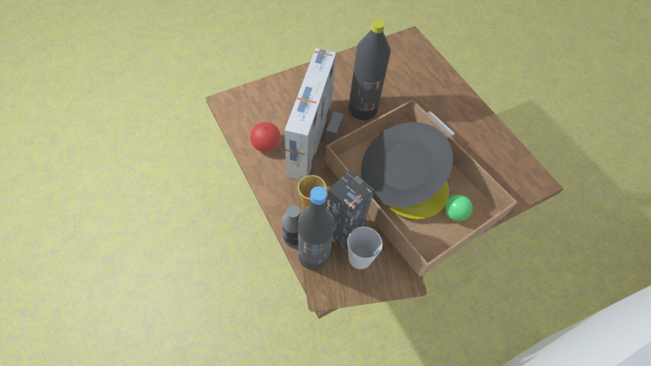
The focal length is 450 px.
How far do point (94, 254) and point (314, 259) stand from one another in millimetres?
1098

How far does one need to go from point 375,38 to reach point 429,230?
49.7 cm

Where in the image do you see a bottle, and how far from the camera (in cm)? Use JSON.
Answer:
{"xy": [315, 232], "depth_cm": 92.1}

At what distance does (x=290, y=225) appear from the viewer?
1.025m

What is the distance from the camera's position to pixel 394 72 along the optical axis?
144.9 centimetres

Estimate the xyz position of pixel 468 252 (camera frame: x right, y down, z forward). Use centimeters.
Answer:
(56.6, 27.5, 180.2)

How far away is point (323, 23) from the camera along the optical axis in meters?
2.468

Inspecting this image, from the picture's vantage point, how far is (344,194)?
96.3cm

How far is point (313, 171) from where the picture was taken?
1236mm

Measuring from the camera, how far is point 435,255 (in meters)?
1.120

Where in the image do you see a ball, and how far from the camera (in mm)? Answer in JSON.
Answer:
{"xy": [458, 208], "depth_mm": 1124}

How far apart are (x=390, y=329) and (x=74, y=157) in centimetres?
148.4

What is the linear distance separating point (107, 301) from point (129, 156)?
2.082 feet

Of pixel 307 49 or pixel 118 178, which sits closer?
pixel 118 178

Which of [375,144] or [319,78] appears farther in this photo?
[375,144]

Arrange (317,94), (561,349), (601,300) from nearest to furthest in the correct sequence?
(561,349)
(317,94)
(601,300)

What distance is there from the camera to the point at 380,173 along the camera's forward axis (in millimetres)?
1211

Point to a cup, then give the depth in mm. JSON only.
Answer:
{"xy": [363, 247], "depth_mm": 1113}

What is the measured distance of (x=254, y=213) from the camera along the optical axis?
1.844 meters

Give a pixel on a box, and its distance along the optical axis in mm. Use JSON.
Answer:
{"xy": [349, 205], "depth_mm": 949}

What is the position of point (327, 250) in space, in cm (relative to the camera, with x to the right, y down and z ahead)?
(0.4, 15.2, 101.7)
